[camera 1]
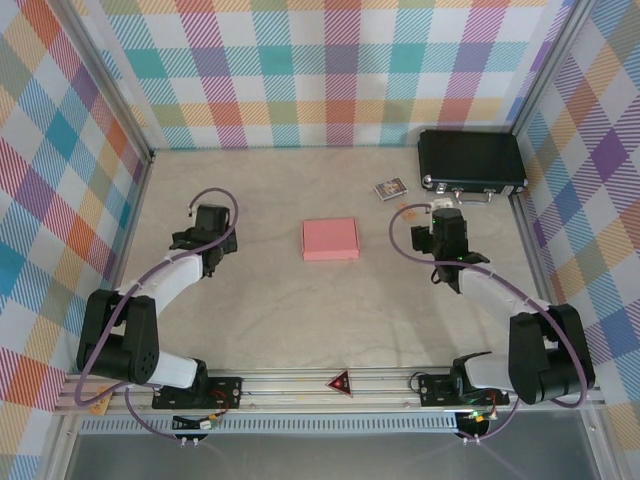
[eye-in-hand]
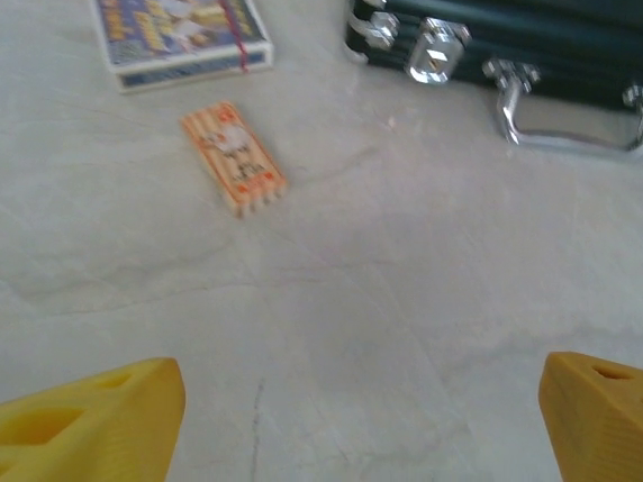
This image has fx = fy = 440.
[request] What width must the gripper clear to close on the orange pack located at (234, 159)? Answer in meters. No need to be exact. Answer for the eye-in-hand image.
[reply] ~0.03 metres
